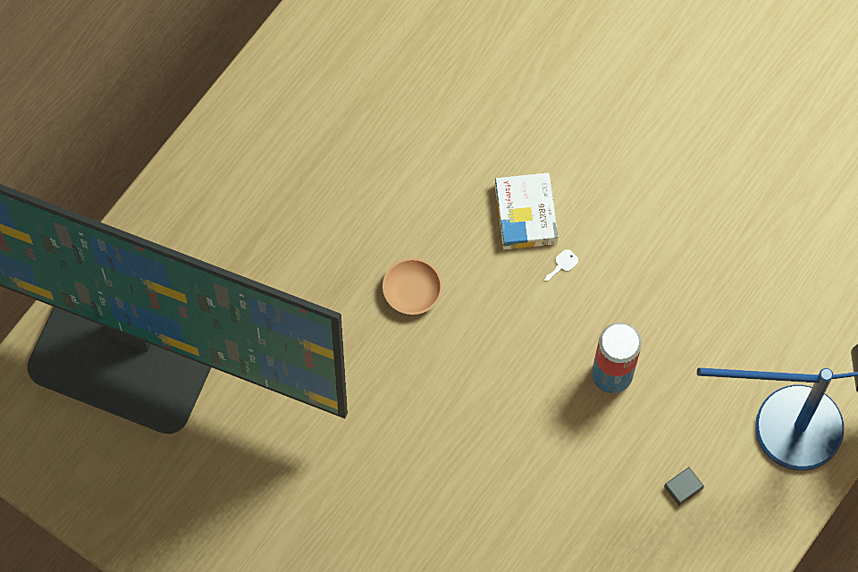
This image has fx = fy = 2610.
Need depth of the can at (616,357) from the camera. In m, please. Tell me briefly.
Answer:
Roughly 3.22 meters.
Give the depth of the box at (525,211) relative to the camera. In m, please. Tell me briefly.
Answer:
Roughly 3.40 meters from the viewpoint.
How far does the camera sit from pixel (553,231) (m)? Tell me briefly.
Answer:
Depth: 3.39 meters.
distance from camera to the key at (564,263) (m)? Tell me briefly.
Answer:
3.40 meters, roughly.
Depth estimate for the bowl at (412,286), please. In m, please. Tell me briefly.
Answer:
3.38 meters.
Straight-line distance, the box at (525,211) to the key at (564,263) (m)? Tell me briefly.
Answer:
0.08 meters
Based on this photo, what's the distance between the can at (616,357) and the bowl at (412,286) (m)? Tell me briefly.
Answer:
0.31 meters
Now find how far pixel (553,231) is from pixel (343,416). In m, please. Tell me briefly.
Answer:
Straight line: 0.39 meters.
